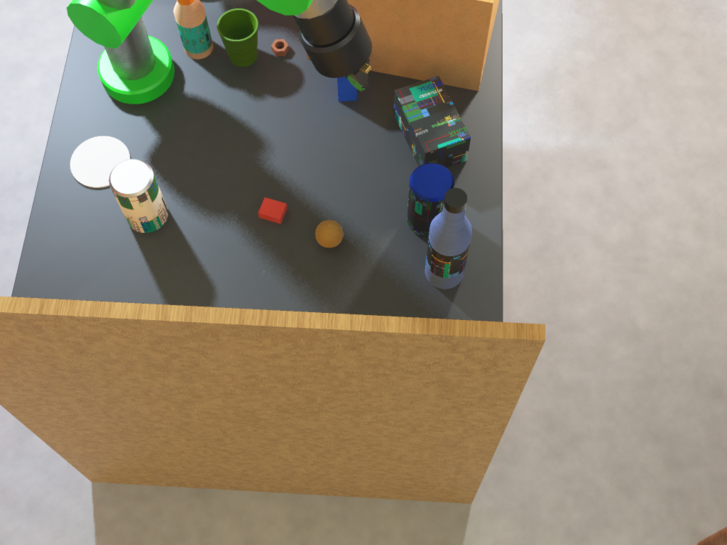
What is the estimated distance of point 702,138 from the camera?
2292mm

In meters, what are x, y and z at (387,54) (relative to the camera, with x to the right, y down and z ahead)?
(0.039, -0.361, 1.599)

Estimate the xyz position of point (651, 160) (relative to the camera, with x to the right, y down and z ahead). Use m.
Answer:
(0.677, -0.265, 2.269)

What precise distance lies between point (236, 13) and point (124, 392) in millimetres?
658

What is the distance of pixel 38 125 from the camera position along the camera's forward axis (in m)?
2.326

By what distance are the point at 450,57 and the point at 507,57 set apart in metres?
0.879

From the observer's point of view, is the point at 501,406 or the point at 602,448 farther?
the point at 602,448

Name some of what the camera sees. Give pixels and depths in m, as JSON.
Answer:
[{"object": "box", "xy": [431, 123], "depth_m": 1.519}, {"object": "cup", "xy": [239, 30], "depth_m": 1.641}]

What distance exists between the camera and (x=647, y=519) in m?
1.918

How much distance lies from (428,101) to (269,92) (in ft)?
0.921

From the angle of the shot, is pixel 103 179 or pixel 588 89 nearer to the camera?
pixel 103 179

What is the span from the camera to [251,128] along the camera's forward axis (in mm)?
1601

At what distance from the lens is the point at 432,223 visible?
1.357 meters

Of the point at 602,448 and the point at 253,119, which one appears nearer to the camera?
the point at 253,119

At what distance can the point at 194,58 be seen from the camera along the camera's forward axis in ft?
5.449

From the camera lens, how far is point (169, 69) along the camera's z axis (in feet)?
5.295

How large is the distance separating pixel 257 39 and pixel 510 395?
745 mm

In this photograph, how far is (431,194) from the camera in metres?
1.405
